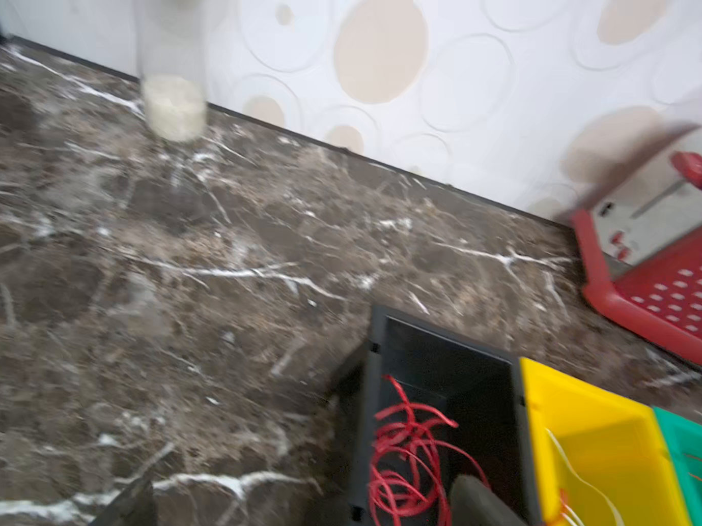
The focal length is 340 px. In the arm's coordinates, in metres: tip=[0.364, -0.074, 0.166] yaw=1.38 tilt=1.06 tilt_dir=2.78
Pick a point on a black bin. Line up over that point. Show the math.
Black bin: at (458, 376)
Going straight down, the gripper lands at: (234, 522)
Error right in the image ≈ 0.158 m
Error up in the image ≈ 0.092 m
Image right, in the arm's axes = (cos(yaw), sin(yaw)) = (cos(1.38), sin(1.38)) = (0.190, 0.982)
Image up, in the arm's axes = (-sin(yaw), cos(yaw)) = (-0.982, 0.190)
Move = error right × image right + error up × image up = 0.158 × (0.190, 0.982) + 0.092 × (-0.982, 0.190) = (-0.060, 0.173) m
Goal = tip + move = (0.364, -0.074) + (-0.060, 0.173) = (0.304, 0.099) m
Length of the move = √((-0.060)² + 0.173²) = 0.183 m
Lined up to begin with (within 0.02 m)? 0.183 ≥ 0.02, so no
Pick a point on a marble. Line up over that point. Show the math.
Marble: at (95, 299)
Going straight down, the gripper lands at: (234, 522)
Error right in the image ≈ -0.120 m
Error up in the image ≈ 0.137 m
Image right, in the arm's axes = (cos(yaw), sin(yaw)) = (cos(1.38), sin(1.38)) = (0.190, 0.982)
Image up, in the arm's axes = (-sin(yaw), cos(yaw)) = (-0.982, 0.190)
Move = error right × image right + error up × image up = -0.120 × (0.190, 0.982) + 0.137 × (-0.982, 0.190) = (-0.157, -0.092) m
Goal = tip + move = (0.364, -0.074) + (-0.157, -0.092) = (0.207, -0.166) m
Length of the move = √((-0.157)² + (-0.092)²) = 0.182 m
Lined up to begin with (within 0.02 m)? 0.182 ≥ 0.02, so no
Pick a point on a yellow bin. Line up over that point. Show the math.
Yellow bin: at (604, 429)
Going straight down, the gripper lands at: (234, 522)
Error right in the image ≈ 0.288 m
Error up in the image ≈ 0.061 m
Image right, in the arm's axes = (cos(yaw), sin(yaw)) = (cos(1.38), sin(1.38)) = (0.190, 0.982)
Image up, in the arm's axes = (-sin(yaw), cos(yaw)) = (-0.982, 0.190)
Move = error right × image right + error up × image up = 0.288 × (0.190, 0.982) + 0.061 × (-0.982, 0.190) = (-0.005, 0.294) m
Goal = tip + move = (0.364, -0.074) + (-0.005, 0.294) = (0.359, 0.220) m
Length of the move = √((-0.005)² + 0.294²) = 0.294 m
Lined up to begin with (within 0.02 m)? 0.294 ≥ 0.02, so no
